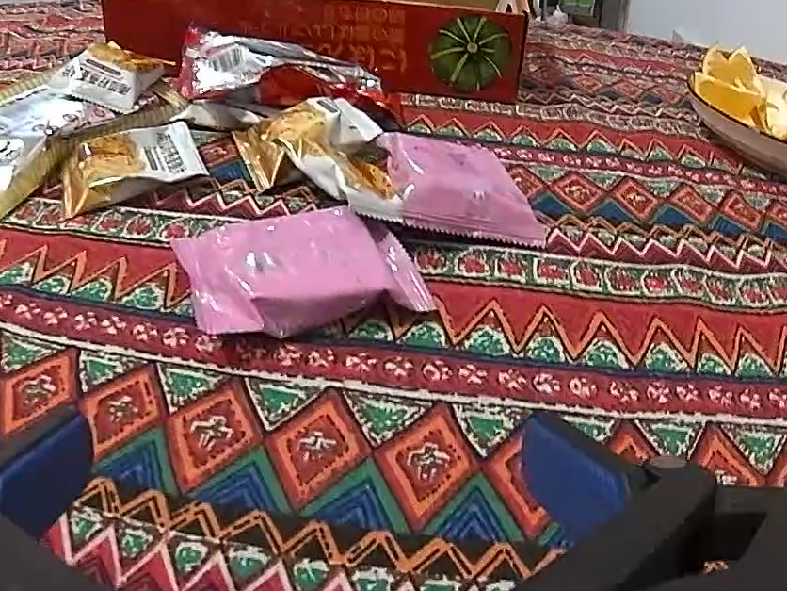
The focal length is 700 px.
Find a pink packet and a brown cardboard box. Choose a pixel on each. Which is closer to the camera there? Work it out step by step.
Pink packet: at (284, 278), depth ≈ 27.1 cm
Brown cardboard box: at (436, 26), depth ≈ 46.2 cm
Comparison: 27.1 < 46.2
Closer to the camera: pink packet
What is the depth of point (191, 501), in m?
0.202
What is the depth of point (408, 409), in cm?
23.6
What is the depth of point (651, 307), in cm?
28.0
